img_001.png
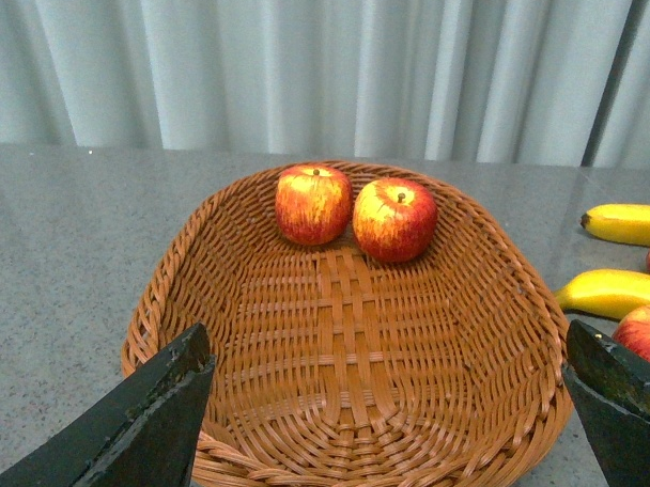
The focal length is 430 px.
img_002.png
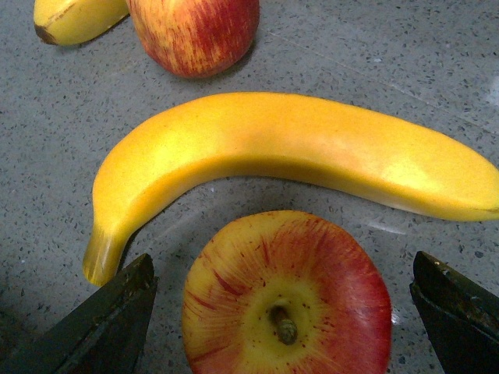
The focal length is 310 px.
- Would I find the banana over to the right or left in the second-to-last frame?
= right
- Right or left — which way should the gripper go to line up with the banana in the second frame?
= left
